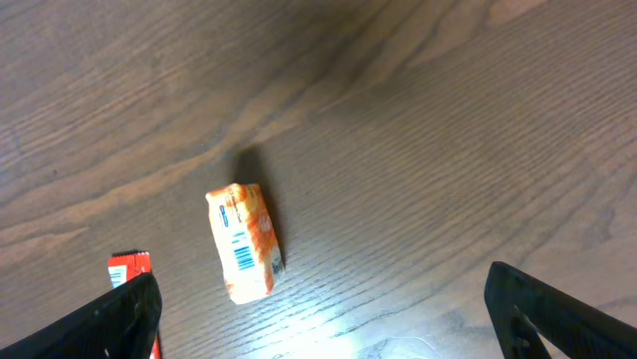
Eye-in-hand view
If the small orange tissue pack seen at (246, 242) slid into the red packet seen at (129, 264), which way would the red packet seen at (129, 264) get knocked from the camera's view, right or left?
left
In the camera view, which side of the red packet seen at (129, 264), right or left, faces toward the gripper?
right
